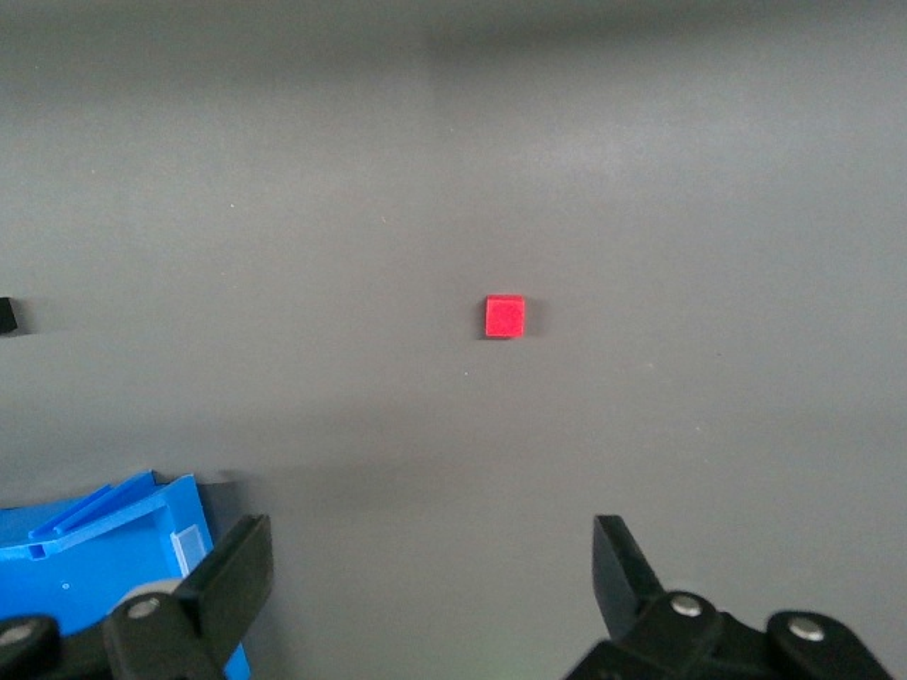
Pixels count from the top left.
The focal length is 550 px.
For the red cube at (x=505, y=310), the width is 4 cm.
The camera is separated from the red cube at (x=505, y=310) by 54 cm.
